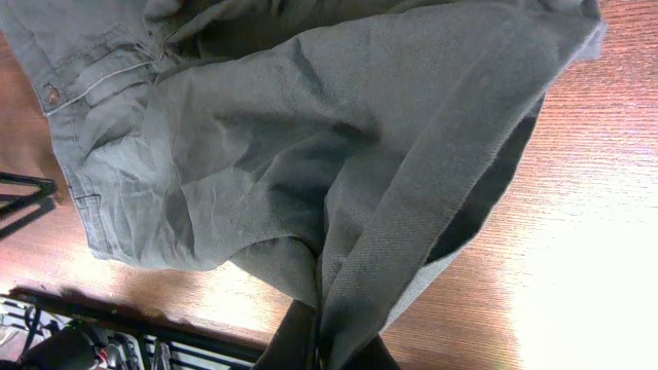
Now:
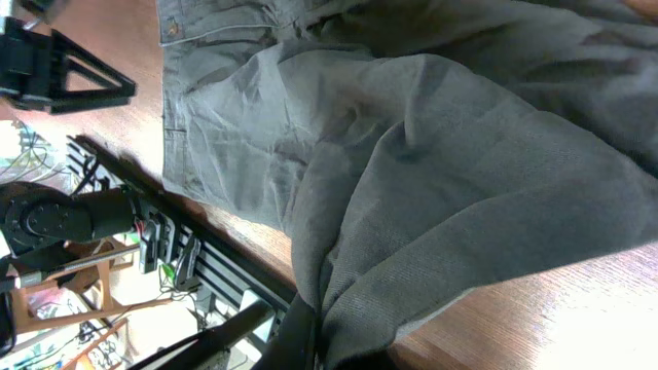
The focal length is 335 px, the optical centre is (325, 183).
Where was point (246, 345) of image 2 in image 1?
out of view
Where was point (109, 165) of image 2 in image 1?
[52, 306]
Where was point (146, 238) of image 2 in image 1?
[112, 365]
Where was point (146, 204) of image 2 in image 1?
[101, 329]
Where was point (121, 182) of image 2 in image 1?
[69, 319]
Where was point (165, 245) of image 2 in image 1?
[134, 362]
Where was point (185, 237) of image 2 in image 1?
[151, 346]
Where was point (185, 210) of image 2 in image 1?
[143, 318]
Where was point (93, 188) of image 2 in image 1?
[42, 337]
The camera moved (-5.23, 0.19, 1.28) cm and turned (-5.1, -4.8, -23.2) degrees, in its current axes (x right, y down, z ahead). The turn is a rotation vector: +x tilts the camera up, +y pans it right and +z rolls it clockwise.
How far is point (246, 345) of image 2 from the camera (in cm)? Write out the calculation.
Match in image 1: out of view, so can't triangulate
Depth ≈ 36.0 cm
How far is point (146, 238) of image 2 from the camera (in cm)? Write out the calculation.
Match in image 1: (112, 365)
Lens distortion: small
Corrected for the turn = (112, 365) rotated by (5.1, 4.8, 23.2) degrees = (111, 237)
Parallax in x = 111 - 146 = -35 px
Pixels from centre = 111 - 325 = -214 px
Depth = (focal length · move right - pixels from centre · move ahead) / parallax = (335 · (-5.23) - (-214) · 1.28) / (-35) = (-1752.05 - (-273.92)) / (-35) = -1478.13 / (-35) = 42.2 cm
